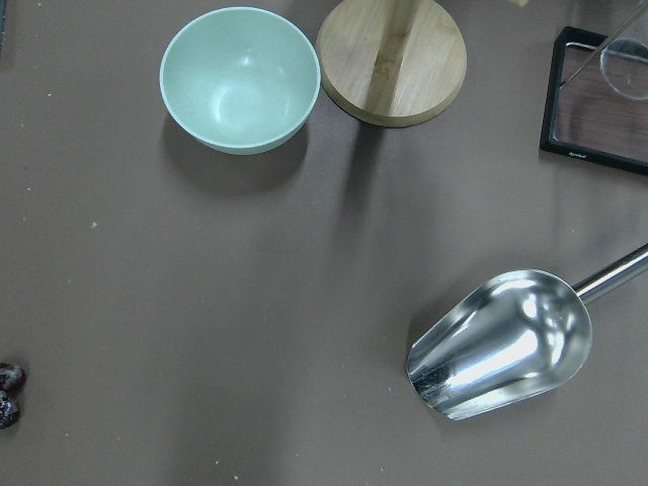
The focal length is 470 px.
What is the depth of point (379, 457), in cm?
38.3
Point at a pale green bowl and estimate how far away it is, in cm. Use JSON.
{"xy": [239, 70], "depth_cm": 44.1}
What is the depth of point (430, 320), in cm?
41.1
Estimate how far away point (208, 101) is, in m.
0.432
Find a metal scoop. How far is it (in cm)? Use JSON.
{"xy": [516, 338], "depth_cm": 38.7}
